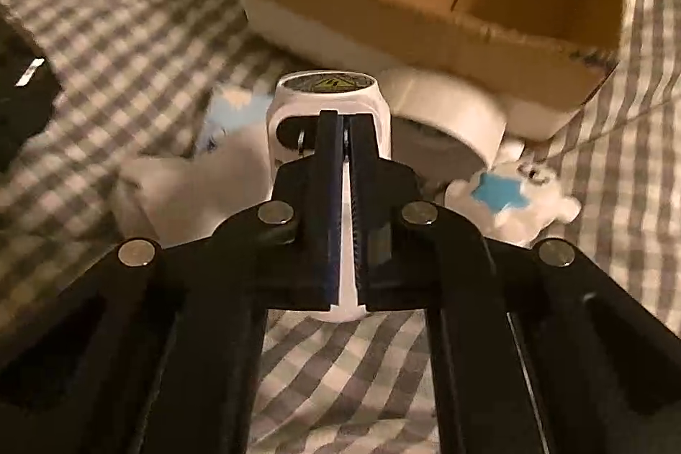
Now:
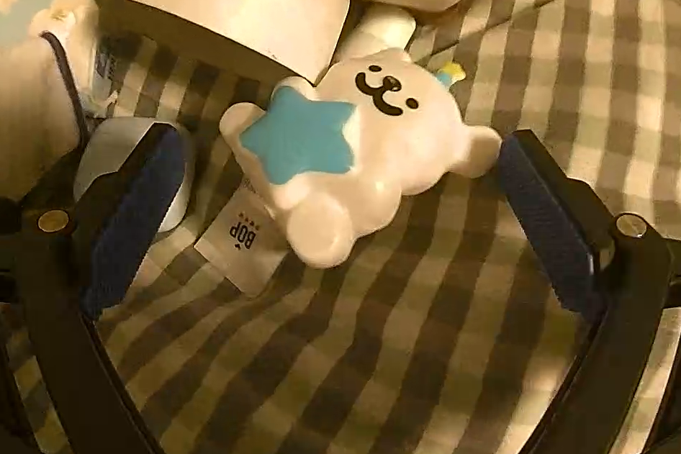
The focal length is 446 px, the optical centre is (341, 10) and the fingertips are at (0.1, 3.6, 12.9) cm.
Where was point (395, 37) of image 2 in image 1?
[514, 152]
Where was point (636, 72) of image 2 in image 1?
[647, 173]
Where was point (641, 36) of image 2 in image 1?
[649, 155]
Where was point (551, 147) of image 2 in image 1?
[604, 208]
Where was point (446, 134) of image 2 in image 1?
[559, 197]
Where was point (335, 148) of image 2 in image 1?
[518, 199]
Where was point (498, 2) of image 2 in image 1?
[569, 137]
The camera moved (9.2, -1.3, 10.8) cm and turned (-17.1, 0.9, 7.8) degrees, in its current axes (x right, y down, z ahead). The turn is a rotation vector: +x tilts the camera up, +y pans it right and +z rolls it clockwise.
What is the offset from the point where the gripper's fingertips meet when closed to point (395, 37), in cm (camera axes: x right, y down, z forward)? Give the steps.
Match in image 1: (514, 152)
Lens distortion: too large to triangulate
Depth ≈ 16.2 cm
Right of the camera = (x - centre x) * depth / focal length = (395 - 341) * 16.2 / 446 = 2.0 cm
Down from the camera = (y - centre y) * depth / focal length = (37 - 10) * 16.2 / 446 = 1.0 cm
From the fingertips = (right, down, depth) - fingertips = (2.0, 1.0, 16.2) - (0.1, 3.6, 12.9) = (1.9, -2.6, 3.3) cm
Would closing now pinch that exact spot? no
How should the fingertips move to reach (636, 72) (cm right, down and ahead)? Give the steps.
Match in image 1: (647, 173)
Lens distortion: too large to triangulate
Depth ≈ 11.9 cm
Right of the camera ≈ 9.4 cm
Down from the camera ≈ 2.0 cm
From the fingertips = (right, down, depth) - fingertips = (9.4, 2.0, 11.9) - (0.1, 3.6, 12.9) = (9.3, -1.6, -1.0) cm
Would closing now pinch that exact spot? no
